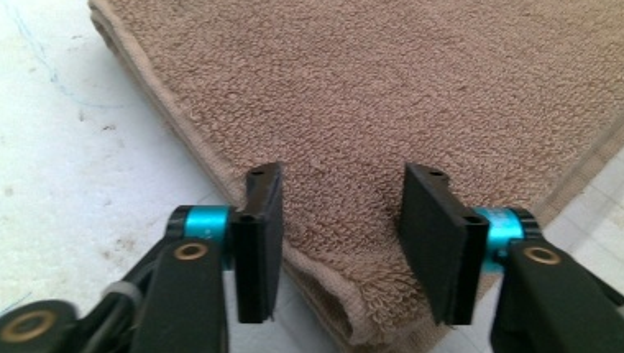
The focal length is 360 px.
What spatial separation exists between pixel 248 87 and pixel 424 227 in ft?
0.257

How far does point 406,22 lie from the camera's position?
6.26 inches

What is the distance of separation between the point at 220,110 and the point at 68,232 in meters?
0.067

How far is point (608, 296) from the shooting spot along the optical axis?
6.2 cm

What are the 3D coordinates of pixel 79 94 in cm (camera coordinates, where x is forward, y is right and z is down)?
(15.3, -10.2, -3.6)

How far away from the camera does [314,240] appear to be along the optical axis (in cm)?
9.4

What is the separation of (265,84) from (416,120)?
0.179 feet

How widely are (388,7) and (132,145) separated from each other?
127 mm

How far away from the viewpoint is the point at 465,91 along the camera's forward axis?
0.435 ft

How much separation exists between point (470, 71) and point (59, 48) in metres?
0.188

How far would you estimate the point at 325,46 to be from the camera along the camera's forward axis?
144 millimetres

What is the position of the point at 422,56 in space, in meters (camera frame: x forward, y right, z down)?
(0.145, 0.045, -0.049)

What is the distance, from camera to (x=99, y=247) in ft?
0.384

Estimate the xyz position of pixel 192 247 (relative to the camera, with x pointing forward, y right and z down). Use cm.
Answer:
(6.9, -2.3, 1.4)

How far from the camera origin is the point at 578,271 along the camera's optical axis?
6.4 centimetres

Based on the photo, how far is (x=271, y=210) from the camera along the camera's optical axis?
7.5 cm

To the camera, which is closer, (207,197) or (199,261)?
(199,261)

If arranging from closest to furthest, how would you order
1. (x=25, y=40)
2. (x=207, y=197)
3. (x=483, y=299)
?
(x=483, y=299) < (x=207, y=197) < (x=25, y=40)

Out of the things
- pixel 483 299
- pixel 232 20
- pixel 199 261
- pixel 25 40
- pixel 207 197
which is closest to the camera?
pixel 199 261

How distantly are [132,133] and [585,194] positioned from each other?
0.175 metres

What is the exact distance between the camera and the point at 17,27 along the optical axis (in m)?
0.176

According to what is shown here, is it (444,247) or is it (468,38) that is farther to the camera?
(468,38)
